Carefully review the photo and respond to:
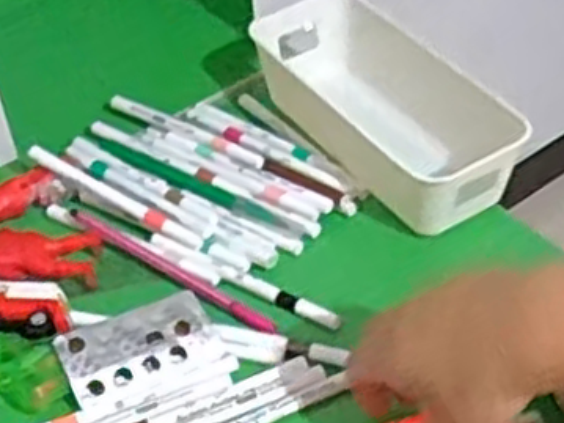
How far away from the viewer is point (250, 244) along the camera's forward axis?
63.6cm

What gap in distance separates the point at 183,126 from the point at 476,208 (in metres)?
0.213

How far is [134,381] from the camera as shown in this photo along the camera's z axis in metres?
0.560

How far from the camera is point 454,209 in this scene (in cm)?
63.4

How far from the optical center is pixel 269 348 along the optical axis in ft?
1.910

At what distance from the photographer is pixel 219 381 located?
0.564m

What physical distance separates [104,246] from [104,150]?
0.268ft

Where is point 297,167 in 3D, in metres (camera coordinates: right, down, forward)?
(0.010, -0.029, 0.672)

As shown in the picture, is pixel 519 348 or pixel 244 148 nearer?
pixel 519 348

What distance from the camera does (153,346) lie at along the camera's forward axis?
0.571 metres

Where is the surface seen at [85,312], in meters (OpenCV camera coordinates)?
(-0.119, 0.061, 0.608)

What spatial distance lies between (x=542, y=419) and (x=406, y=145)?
23.9cm

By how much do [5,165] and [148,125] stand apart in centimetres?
10.5

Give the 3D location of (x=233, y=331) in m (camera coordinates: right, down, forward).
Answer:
(-0.029, 0.070, 0.587)

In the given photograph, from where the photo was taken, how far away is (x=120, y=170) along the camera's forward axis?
680 millimetres

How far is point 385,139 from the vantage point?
713 millimetres

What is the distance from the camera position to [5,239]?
0.627 metres

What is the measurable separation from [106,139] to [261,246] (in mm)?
153

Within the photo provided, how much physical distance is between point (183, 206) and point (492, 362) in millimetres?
283
